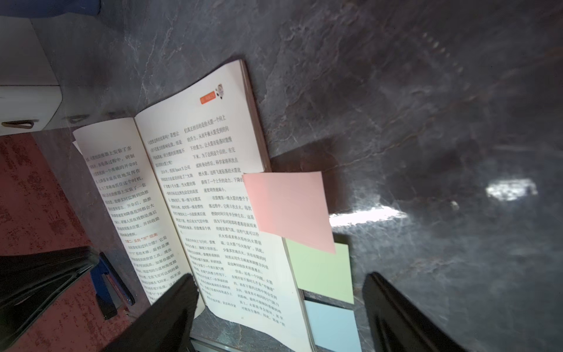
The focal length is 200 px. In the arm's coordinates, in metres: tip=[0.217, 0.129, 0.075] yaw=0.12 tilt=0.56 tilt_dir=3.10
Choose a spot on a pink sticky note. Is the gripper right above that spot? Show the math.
Pink sticky note: pixel (288, 201)
Going straight down, the gripper lands at: (320, 224)
Gap right in the picture ≈ -0.027 m
Gap up in the picture ≈ 0.007 m
Picture right, in the arm's axes = (cos(yaw), sin(yaw)) = (cos(0.12), sin(0.12)) = (0.993, 0.120)
Picture up, in the arm's axes = (-sin(yaw), cos(yaw)) = (-0.120, 0.993)
Move = gap right × picture right + gap up × picture up = -0.027 × (0.993, 0.120) + 0.007 × (-0.120, 0.993) = (-0.028, 0.004) m
Target = tip + move = (0.217, 0.129) + (-0.028, 0.004) = (0.189, 0.133) m
Distance to move = √((-0.028)² + 0.004²) = 0.028 m
Lined up (within 0.02 m)? 0.028 ≥ 0.02, so no
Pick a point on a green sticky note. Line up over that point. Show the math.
Green sticky note: pixel (321, 269)
Going straight down, the gripper lands at: (320, 224)
Gap right in the picture ≈ 0.001 m
Gap up in the picture ≈ -0.047 m
Picture right, in the arm's axes = (cos(yaw), sin(yaw)) = (cos(0.12), sin(0.12)) = (0.993, 0.120)
Picture up, in the arm's axes = (-sin(yaw), cos(yaw)) = (-0.120, 0.993)
Move = gap right × picture right + gap up × picture up = 0.001 × (0.993, 0.120) + (-0.047) × (-0.120, 0.993) = (0.007, -0.047) m
Target = tip + move = (0.217, 0.129) + (0.007, -0.047) = (0.224, 0.082) m
Distance to move = √(0.007² + (-0.047)²) = 0.048 m
Lined up before the move (within 0.02 m)? 0.048 ≥ 0.02, so no
